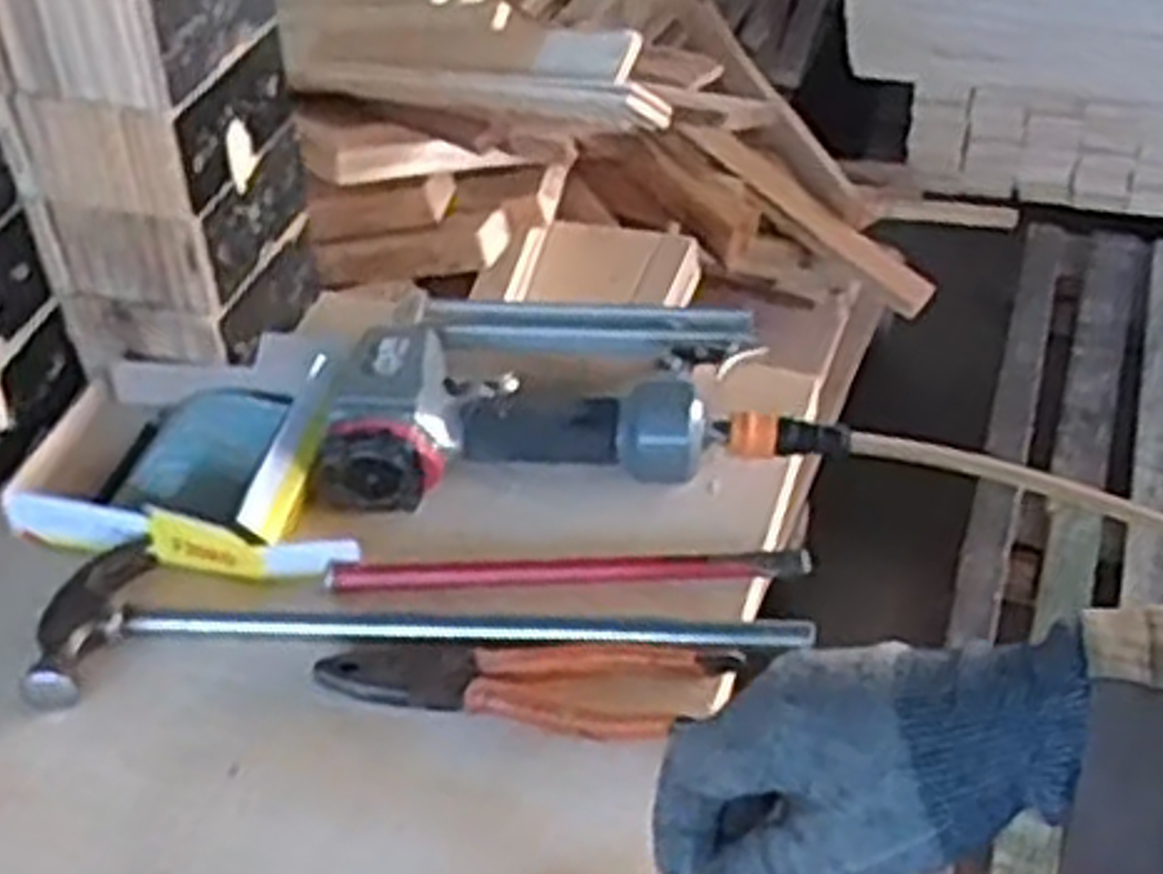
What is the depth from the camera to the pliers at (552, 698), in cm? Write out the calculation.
Edges: (312, 670), (739, 670)
Actual span across the view: about 19.6 cm
Apparent span = 739 - 312 = 427 px
Focal length: about 1480 px
Depth = focal length * actual span / apparent span = 1480 * 19.6 / 427 = 67.9 cm
